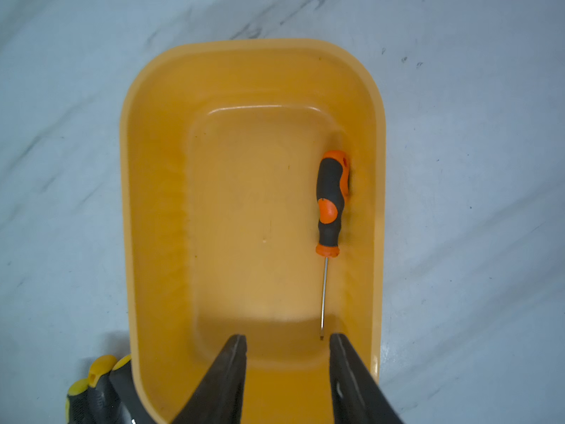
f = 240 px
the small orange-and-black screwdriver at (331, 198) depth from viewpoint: 175 mm
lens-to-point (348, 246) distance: 190 mm
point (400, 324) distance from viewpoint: 207 mm
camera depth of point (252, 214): 206 mm
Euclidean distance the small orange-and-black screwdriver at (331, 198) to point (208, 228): 110 mm
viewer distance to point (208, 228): 212 mm
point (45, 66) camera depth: 220 mm
